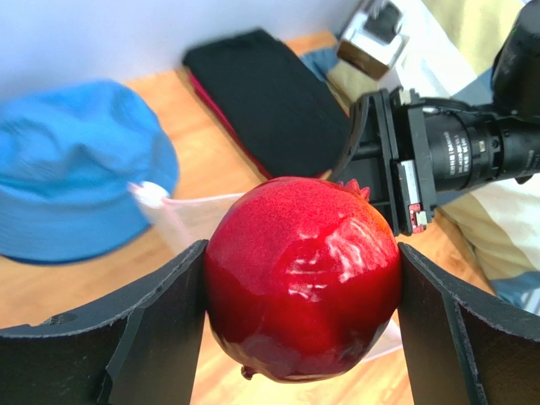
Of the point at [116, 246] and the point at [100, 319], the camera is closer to the point at [100, 319].
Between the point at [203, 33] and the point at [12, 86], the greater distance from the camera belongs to the point at [203, 33].
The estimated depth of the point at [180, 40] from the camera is 594 millimeters.
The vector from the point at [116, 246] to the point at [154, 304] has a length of 427 millimeters.
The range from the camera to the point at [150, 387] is 89 millimeters.
